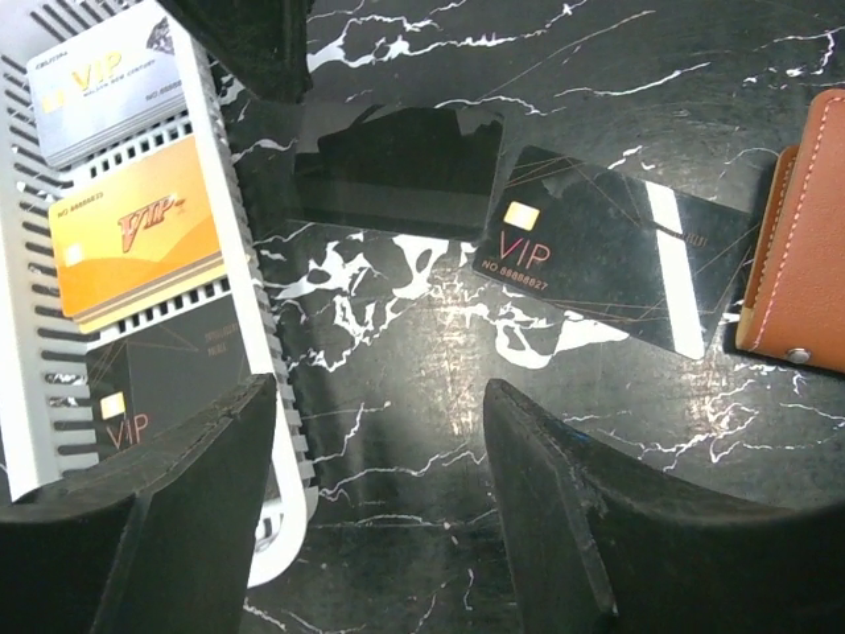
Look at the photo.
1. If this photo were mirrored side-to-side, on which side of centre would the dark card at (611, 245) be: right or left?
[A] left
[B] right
[A] left
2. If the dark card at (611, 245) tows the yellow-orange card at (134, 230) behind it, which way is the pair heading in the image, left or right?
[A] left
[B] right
[B] right
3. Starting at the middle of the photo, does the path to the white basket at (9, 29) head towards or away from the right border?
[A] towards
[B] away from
[B] away from
